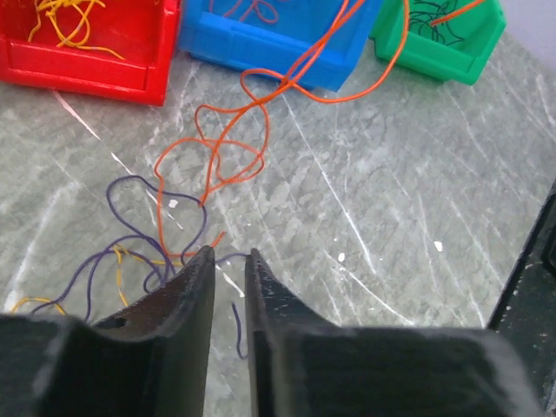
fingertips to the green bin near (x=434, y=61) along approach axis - 31.0 centimeters.
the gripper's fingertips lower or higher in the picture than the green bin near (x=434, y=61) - Lower.
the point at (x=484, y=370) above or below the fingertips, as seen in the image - Below.
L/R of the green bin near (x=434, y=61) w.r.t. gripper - Right.
